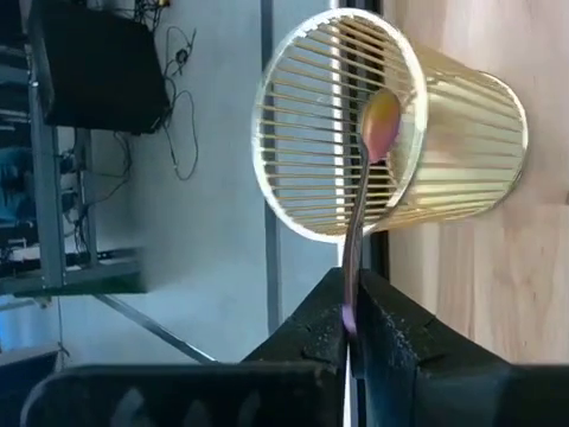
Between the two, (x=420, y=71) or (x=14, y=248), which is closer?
(x=420, y=71)

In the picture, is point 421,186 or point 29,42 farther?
point 29,42

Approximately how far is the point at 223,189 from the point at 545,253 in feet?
5.835

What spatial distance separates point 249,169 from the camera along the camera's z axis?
172.6cm

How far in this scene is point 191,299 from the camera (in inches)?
87.79

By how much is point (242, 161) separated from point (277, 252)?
44.6 cm

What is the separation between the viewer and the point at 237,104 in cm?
175.2

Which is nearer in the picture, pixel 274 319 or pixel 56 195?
pixel 274 319

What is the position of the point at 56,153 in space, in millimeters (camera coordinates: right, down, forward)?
(-1297, -341, 2295)

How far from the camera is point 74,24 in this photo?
201.4 centimetres

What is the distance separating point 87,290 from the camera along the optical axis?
104.36 inches

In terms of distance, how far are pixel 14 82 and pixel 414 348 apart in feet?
8.522

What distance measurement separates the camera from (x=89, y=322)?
362.1 centimetres

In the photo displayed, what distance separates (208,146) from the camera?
6.433 feet

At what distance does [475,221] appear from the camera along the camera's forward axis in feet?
0.644

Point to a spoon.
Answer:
(363, 178)

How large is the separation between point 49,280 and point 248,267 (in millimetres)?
1364

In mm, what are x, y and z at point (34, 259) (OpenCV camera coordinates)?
(-1531, 282, 2479)
